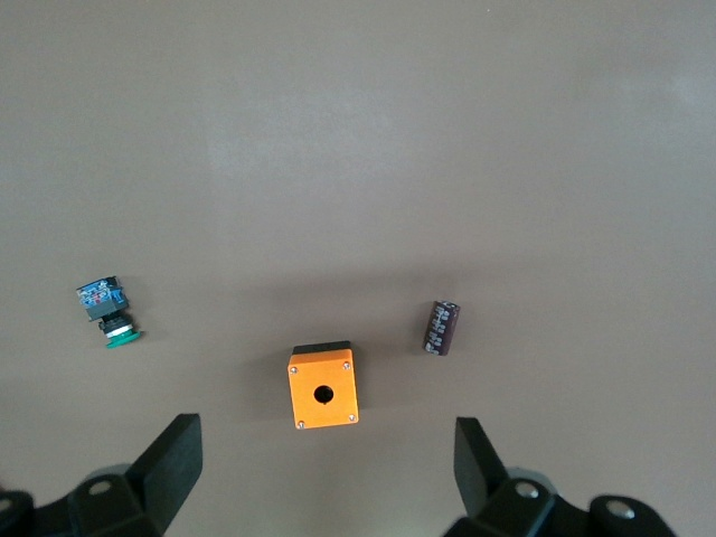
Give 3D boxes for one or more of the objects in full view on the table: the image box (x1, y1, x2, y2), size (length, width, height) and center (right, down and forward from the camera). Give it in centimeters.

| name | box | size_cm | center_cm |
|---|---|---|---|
| orange box | [288, 341, 359, 430] | [8.3, 7.2, 6.4] | [-4.0, 13.2, 51.4] |
| black cylindrical capacitor | [423, 301, 460, 356] | [6.4, 2.8, 2.8] | [10.0, 7.0, 52.7] |

